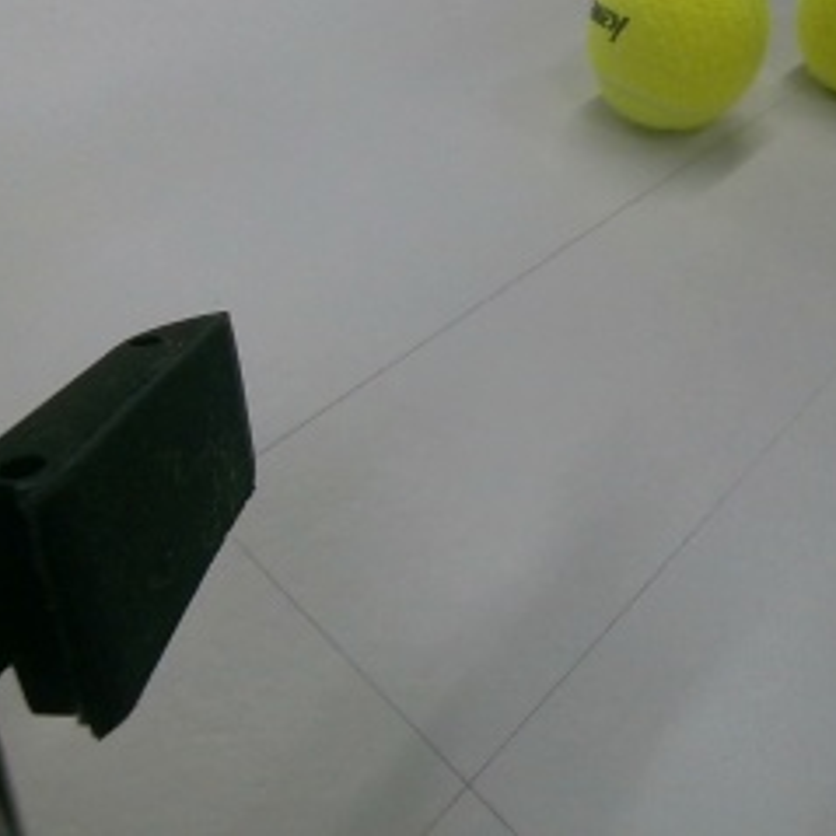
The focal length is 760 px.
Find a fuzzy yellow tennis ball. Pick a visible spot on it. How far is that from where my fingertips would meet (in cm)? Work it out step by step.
Where the fingertips would meet: pixel (564, 383), depth ≈ 10.8 cm
Fuzzy yellow tennis ball: pixel (676, 47), depth ≈ 25.5 cm
Forward = object depth - fingertip depth = 25.5 - 10.8 = 14.7 cm
Right of the fingertips ≈ 4.5 cm
Down from the fingertips ≈ -12.0 cm
Distance = sqrt(forward^2 + right^2 + down^2) = sqrt(14.7^2 + 4.5^2 + (-12.0)^2) = 19.5 cm
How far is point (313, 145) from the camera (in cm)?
27.6
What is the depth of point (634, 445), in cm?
19.9
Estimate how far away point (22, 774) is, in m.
0.138
